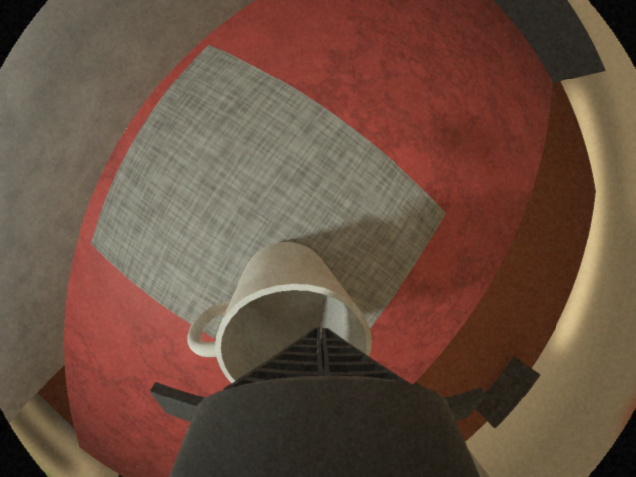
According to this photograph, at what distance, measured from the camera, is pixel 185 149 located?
0.587 ft

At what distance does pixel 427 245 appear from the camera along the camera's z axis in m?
0.24

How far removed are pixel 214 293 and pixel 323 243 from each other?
4.80 inches

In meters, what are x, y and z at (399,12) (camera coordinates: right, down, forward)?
(0.116, -0.319, 0.184)

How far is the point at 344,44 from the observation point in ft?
0.61

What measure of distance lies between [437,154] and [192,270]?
29.7 cm

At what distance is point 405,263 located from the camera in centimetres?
23.7

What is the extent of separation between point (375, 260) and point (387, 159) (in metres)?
0.11

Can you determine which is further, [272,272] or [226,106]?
[226,106]

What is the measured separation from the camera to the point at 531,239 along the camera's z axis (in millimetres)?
1445

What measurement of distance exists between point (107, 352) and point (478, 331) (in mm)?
2192

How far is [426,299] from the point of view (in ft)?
0.83

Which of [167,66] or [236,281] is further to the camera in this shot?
[167,66]

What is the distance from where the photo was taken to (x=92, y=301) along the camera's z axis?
0.18 m

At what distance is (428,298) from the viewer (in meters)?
0.25

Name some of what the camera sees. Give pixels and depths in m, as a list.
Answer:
- mug [278,310]: 0.216 m

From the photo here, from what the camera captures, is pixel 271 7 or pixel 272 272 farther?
pixel 271 7

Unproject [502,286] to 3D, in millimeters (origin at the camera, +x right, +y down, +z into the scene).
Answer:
(1576, 412, 1432)
